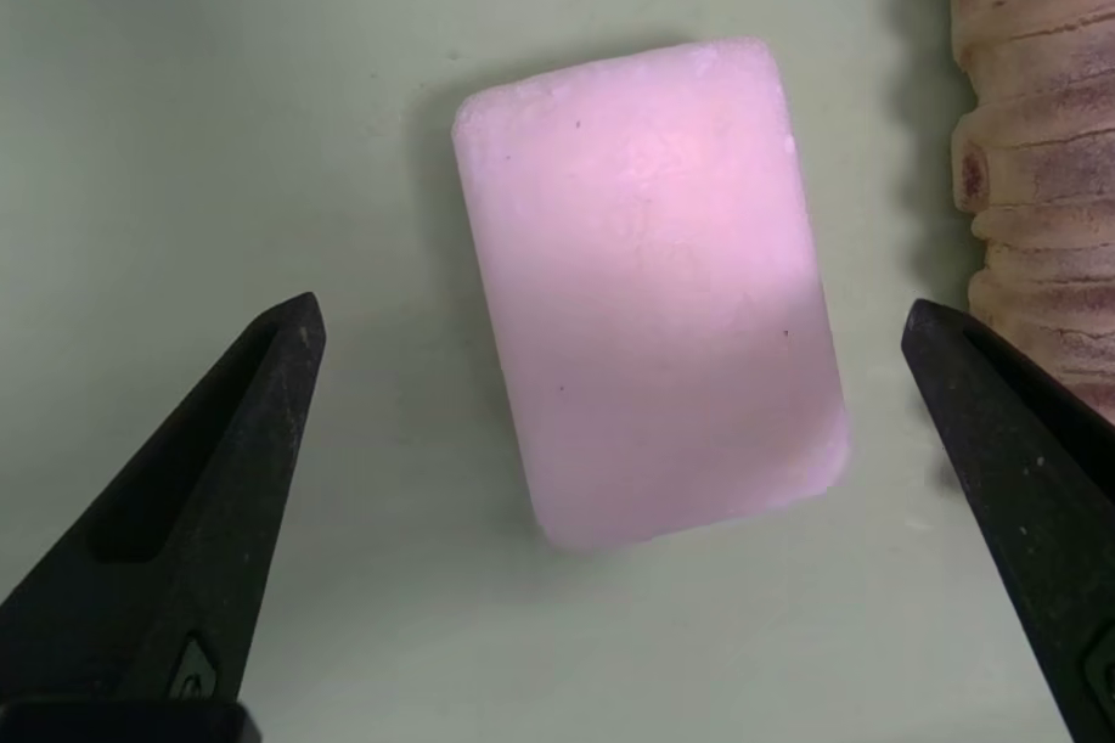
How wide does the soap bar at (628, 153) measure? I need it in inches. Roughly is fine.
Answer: 2 inches
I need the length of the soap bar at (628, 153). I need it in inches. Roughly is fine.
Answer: 3 inches
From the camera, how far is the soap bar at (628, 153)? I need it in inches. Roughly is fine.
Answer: 5 inches
